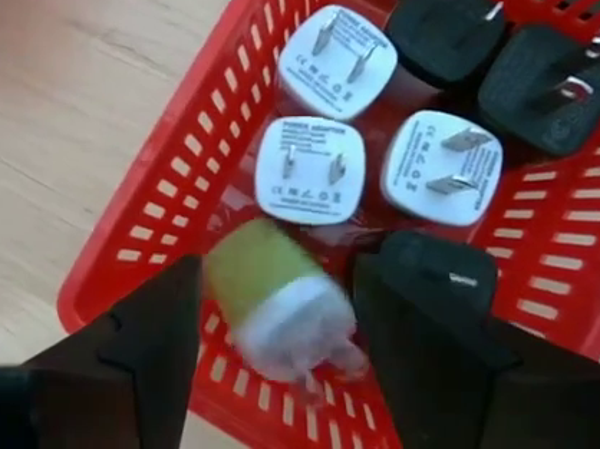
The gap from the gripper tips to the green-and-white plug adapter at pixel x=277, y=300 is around 7 mm.
